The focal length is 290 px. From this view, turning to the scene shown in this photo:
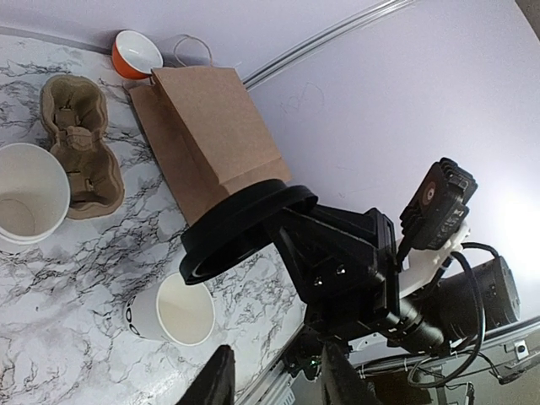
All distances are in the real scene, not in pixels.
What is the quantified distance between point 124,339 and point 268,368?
329 mm

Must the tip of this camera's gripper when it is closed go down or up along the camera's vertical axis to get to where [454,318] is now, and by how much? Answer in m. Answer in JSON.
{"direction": "down", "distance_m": 0.035}

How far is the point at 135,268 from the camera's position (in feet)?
1.239

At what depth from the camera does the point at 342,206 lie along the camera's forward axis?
803 mm

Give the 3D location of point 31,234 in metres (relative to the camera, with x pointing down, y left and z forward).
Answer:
(0.031, 0.287, 0.251)

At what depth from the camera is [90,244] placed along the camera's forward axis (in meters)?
0.329

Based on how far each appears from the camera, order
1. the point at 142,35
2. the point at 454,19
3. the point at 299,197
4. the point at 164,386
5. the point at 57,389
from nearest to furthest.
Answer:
the point at 299,197 → the point at 57,389 → the point at 164,386 → the point at 142,35 → the point at 454,19

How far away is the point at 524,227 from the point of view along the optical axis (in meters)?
0.574

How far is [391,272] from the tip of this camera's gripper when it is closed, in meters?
0.121

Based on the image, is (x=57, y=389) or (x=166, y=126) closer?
(x=57, y=389)

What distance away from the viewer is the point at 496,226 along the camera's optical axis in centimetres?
61.4

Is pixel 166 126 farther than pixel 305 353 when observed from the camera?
No

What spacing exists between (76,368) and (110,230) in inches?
7.79

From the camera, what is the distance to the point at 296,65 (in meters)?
0.808

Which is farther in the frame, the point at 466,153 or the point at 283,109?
the point at 283,109

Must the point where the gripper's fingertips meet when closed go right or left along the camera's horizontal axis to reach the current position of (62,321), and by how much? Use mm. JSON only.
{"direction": "left", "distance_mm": 254}

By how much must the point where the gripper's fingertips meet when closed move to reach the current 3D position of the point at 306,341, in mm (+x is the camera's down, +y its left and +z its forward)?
(270, -75, 547)

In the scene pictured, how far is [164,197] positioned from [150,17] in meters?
0.367

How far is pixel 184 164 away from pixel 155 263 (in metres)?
0.184

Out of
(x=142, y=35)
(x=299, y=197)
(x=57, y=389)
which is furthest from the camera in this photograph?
(x=142, y=35)

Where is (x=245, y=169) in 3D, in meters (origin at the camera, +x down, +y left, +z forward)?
(-0.071, 0.055, 0.517)

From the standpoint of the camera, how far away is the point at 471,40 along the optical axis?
0.572m

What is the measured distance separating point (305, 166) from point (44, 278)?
71.7 cm

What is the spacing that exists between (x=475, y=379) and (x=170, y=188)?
0.952 m

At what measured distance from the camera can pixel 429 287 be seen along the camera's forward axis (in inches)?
7.03

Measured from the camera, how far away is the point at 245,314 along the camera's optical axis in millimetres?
543

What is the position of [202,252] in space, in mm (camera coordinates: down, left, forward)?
(22, 36, 135)
